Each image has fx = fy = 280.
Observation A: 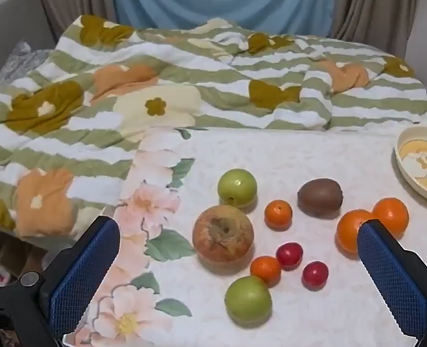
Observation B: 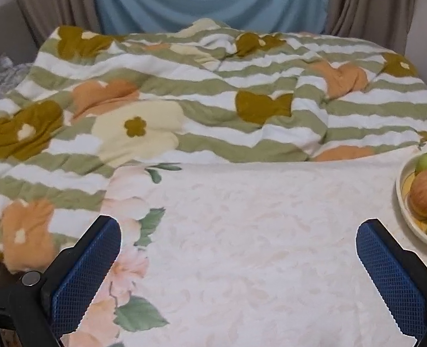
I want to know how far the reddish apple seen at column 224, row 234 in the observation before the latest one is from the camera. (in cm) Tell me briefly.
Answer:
Around 31.0 centimeters.
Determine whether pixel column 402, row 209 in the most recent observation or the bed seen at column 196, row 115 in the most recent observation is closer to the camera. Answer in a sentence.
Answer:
Pixel column 402, row 209 in the most recent observation is in front.
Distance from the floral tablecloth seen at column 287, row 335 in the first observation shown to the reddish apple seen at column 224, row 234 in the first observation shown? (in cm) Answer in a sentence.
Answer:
The distance is about 13.9 centimeters.
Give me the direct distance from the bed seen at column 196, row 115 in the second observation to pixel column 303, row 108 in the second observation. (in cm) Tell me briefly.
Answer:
30.5 centimeters or so.
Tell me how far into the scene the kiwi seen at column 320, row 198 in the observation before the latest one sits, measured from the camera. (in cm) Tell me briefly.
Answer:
35.8 centimeters, roughly.
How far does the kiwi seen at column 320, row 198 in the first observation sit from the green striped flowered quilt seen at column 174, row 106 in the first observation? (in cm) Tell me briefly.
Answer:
~60.7 centimeters
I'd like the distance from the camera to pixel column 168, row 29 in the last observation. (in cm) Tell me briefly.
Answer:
Depth: 143.9 centimeters.
